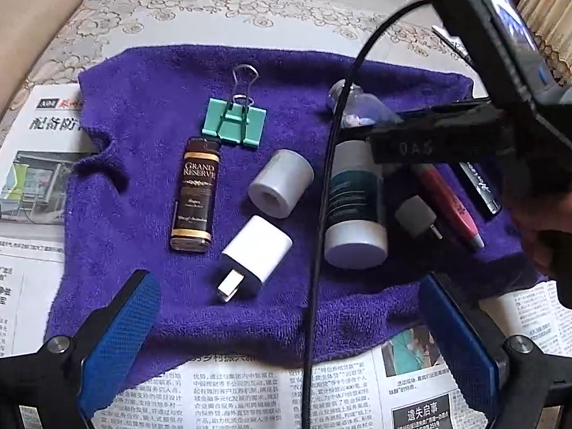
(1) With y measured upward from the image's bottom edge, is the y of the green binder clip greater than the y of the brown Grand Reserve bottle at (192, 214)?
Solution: yes
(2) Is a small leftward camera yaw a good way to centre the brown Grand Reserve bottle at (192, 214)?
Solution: yes
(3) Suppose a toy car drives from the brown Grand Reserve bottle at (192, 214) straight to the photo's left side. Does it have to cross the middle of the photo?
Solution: no
